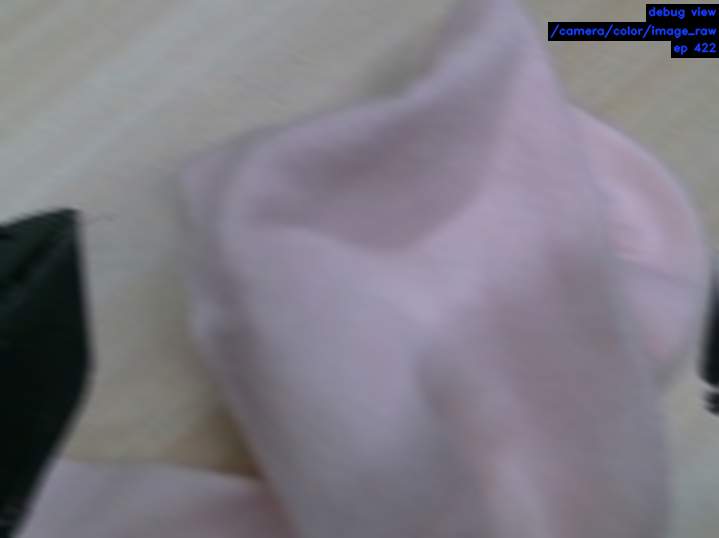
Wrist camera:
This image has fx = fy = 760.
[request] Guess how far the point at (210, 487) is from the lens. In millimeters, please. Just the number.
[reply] 140
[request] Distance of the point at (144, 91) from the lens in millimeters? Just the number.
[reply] 157
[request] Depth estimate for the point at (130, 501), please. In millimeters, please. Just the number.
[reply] 139
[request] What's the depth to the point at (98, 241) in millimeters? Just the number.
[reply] 149
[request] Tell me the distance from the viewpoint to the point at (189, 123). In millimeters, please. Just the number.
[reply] 156
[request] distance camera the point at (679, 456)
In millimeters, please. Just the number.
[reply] 148
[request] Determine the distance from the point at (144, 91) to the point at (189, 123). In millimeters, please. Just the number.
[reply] 12
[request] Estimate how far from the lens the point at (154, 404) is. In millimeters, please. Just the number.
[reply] 143
